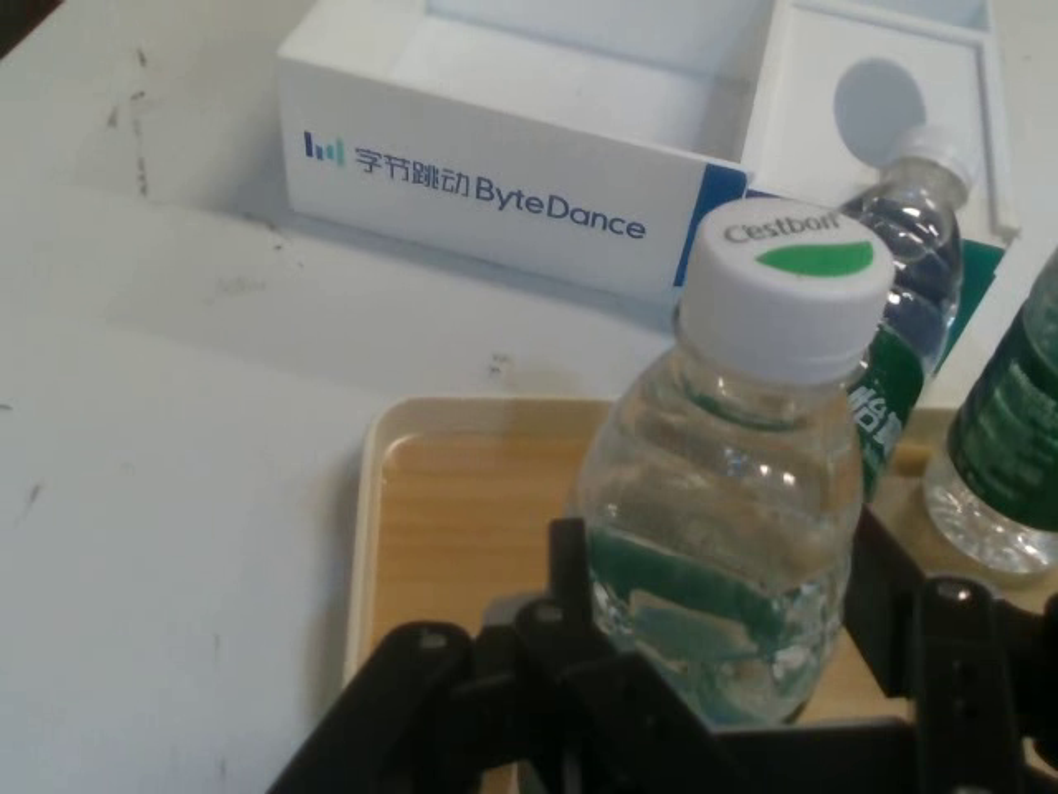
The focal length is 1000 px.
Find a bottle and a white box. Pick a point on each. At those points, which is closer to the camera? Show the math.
Bottle: pixel (718, 492), depth ~ 16.4 cm
White box: pixel (559, 139), depth ~ 39.8 cm
Comparison: 16.4 < 39.8
Closer to the camera: bottle
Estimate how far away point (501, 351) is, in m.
0.42
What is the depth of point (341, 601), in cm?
33.6
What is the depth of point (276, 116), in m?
0.51
